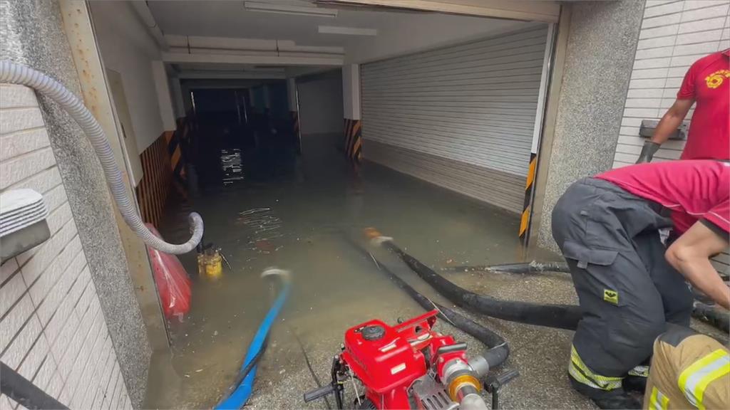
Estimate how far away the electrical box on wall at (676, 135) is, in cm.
249.6
